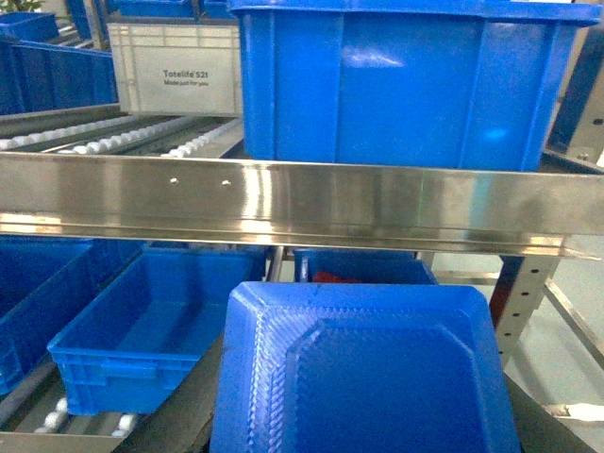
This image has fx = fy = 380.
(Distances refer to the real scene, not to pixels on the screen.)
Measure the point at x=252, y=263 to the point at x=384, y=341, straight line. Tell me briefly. Best guess: 99.9 centimetres.
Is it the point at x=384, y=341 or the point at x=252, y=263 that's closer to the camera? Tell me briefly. The point at x=384, y=341 is in front.
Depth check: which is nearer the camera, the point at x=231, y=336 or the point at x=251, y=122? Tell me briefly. The point at x=231, y=336 is closest.
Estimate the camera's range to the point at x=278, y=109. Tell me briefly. Its depth is about 39.3 centimetres.
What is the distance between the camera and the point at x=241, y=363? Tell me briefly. 6.7 centimetres, roughly.
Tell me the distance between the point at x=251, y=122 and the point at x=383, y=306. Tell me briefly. About 37.0 centimetres, straight-line.
